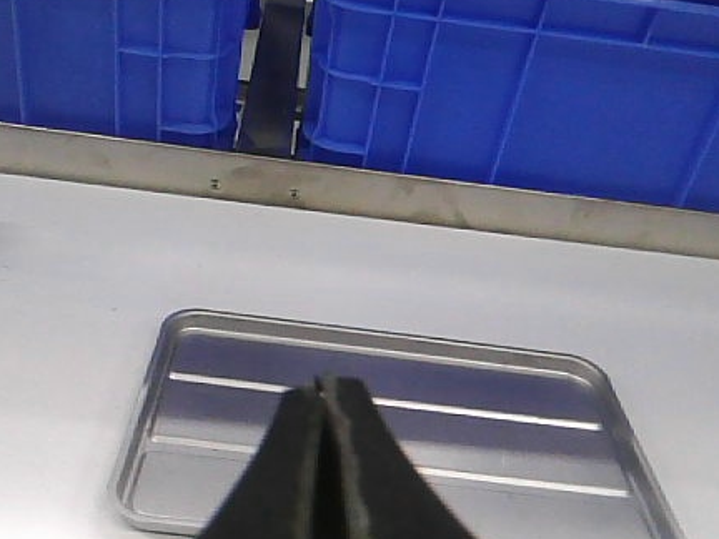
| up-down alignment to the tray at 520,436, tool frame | 0.16m down |
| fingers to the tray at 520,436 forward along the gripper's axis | 0.24m |
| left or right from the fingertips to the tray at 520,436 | right |
